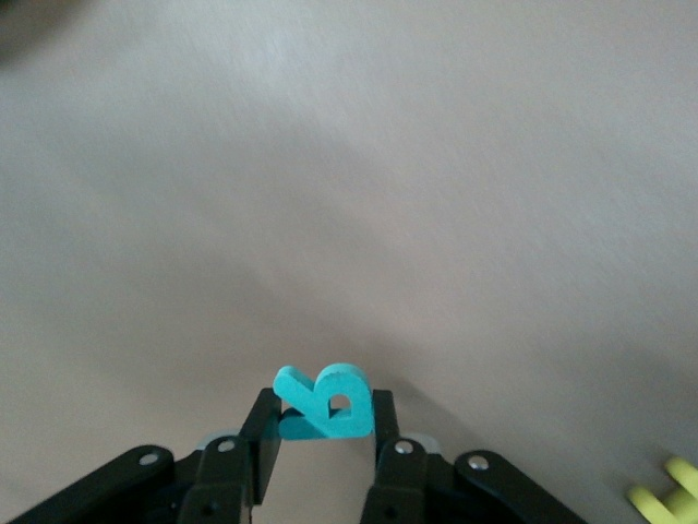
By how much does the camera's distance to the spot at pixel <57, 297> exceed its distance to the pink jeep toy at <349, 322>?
No pink jeep toy in view, so I can't say.
